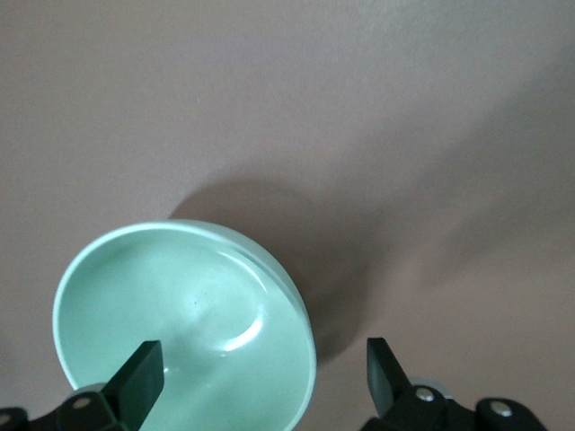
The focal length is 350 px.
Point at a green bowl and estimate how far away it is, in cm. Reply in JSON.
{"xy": [189, 285], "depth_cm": 21.1}
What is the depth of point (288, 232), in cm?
20.8
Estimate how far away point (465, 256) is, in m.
0.197
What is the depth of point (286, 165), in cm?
19.8
